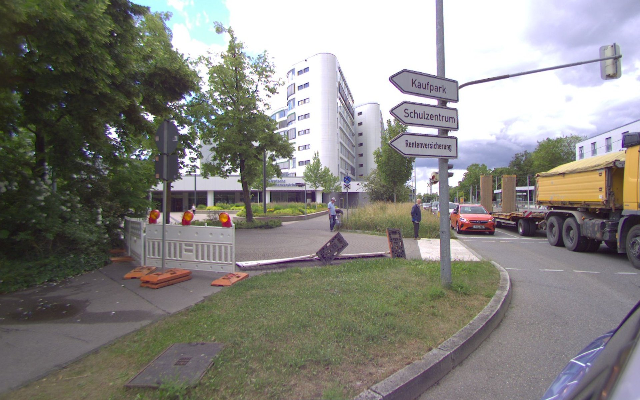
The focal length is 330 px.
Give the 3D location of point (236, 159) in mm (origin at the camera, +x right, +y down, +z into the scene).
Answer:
(-5383, -2377, 22539)

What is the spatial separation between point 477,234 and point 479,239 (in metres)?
2.02

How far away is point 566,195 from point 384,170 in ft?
45.0

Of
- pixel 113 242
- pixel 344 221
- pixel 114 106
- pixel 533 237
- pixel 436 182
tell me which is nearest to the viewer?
pixel 114 106

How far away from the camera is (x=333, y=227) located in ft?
58.7

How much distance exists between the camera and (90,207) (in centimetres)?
961

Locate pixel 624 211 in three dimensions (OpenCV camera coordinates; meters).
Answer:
(7.75, 0.37, 8.30)

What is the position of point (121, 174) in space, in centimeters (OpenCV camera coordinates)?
(-632, -67, 1080)

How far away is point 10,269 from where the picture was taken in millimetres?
6294

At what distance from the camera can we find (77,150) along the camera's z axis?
11352mm

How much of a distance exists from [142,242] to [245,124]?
44.5ft

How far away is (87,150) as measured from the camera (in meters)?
11.2

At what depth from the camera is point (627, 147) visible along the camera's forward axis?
9467mm

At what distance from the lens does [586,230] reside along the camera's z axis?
33.5 feet

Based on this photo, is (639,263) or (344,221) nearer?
(639,263)

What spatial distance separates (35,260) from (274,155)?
44.1 feet

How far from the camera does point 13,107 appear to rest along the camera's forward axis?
30.2ft

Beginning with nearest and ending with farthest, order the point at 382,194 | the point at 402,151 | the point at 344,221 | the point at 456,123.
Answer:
the point at 402,151
the point at 456,123
the point at 344,221
the point at 382,194

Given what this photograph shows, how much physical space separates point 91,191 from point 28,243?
282 centimetres

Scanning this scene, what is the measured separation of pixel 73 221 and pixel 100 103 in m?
2.80

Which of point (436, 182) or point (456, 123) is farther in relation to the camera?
point (436, 182)

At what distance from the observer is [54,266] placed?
6761 millimetres

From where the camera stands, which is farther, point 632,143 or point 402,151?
point 632,143
